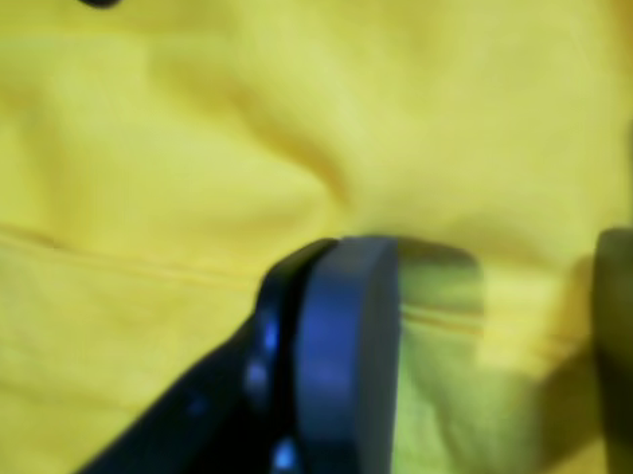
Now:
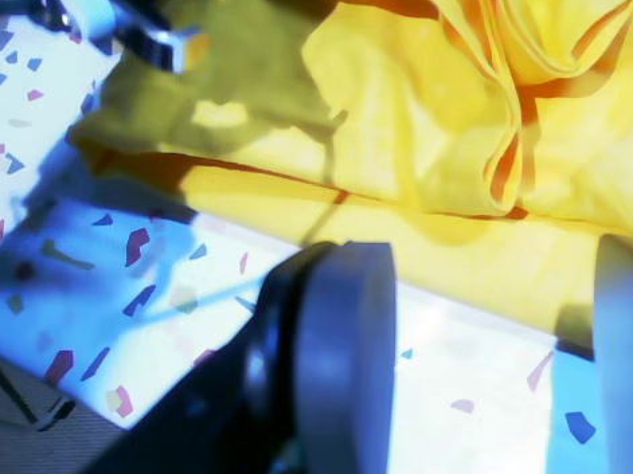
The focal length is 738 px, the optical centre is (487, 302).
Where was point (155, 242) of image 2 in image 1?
out of view
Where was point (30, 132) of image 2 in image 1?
out of view
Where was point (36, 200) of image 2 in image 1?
out of view
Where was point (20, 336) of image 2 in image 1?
out of view
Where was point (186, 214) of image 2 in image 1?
out of view
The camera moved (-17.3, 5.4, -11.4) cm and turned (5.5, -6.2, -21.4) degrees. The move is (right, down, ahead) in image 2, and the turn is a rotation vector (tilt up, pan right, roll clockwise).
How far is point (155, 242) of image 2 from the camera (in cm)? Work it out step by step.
Same point in image 1: out of view, so can't triangulate
Depth by eye ≈ 30.8 cm
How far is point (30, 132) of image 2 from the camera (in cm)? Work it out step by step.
Same point in image 1: out of view, so can't triangulate
Depth by eye ≈ 33.7 cm
